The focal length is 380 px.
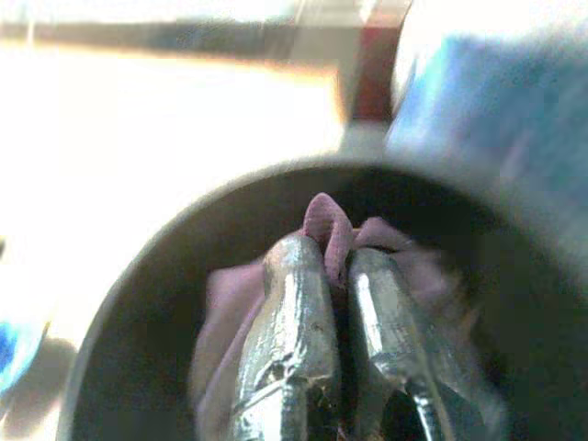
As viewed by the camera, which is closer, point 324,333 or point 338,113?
point 324,333

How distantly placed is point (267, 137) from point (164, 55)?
20.3 cm

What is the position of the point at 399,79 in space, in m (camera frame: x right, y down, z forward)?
(0.120, -0.167, 0.438)

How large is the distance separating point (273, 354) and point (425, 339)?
0.025 m

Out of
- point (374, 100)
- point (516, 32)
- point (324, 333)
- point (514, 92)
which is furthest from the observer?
point (374, 100)

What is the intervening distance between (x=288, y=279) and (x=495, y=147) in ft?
1.116

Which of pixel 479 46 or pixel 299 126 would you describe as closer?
pixel 479 46

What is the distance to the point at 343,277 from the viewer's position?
0.081m

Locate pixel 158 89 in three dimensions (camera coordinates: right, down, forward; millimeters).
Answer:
(-246, -234, 661)

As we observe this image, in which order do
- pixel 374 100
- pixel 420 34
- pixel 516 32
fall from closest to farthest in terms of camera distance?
pixel 516 32 → pixel 420 34 → pixel 374 100

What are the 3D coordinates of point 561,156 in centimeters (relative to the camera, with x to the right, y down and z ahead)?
(22.0, -5.4, 30.9)

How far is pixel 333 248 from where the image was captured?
0.088m

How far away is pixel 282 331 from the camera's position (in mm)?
63

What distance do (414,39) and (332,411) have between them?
380 mm

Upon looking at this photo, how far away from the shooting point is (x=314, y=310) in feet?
0.218

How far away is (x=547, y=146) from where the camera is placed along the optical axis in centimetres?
31.1

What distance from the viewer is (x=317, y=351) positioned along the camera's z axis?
0.060 m

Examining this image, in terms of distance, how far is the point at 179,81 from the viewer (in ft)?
1.988

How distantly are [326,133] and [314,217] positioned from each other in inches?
19.65

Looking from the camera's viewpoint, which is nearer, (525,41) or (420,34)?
(525,41)

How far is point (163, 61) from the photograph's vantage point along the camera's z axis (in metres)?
0.577

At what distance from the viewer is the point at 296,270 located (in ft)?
0.250

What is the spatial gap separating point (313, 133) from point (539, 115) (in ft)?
1.131
